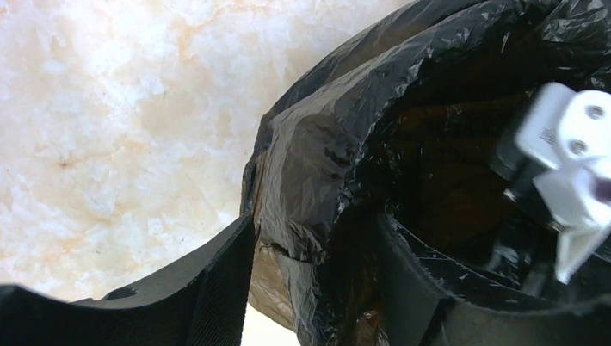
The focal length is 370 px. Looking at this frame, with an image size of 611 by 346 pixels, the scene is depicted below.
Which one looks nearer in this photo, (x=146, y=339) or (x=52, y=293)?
(x=146, y=339)

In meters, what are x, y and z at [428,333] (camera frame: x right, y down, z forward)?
(0.025, 0.033, 0.074)

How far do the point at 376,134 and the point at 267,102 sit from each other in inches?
10.08

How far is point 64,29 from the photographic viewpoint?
1.079 ft

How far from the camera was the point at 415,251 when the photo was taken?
10.5cm

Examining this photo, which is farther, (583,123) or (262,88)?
(262,88)

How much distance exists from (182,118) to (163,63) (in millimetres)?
53

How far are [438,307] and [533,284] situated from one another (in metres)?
0.129

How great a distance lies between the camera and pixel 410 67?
0.418 feet

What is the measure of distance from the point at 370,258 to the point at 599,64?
0.129 metres

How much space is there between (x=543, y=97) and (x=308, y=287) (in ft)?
0.394

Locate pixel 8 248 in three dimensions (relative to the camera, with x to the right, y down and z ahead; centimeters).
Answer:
(-25.7, 6.5, 32.5)

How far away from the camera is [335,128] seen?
5.28 inches

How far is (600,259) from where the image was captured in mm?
171

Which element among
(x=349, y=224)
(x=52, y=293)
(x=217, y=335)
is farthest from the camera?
(x=52, y=293)

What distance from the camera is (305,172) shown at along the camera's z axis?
14.2cm

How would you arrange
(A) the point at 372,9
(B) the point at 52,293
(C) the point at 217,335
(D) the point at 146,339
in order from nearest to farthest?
(D) the point at 146,339, (C) the point at 217,335, (B) the point at 52,293, (A) the point at 372,9

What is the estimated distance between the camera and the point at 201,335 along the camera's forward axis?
7.7 centimetres

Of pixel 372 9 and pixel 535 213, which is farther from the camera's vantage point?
pixel 372 9

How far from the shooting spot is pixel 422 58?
0.128 meters

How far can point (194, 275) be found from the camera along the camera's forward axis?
0.280 ft

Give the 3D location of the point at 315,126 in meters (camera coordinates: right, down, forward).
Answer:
(0.004, -0.017, 0.141)

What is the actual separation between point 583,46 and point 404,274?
0.442ft
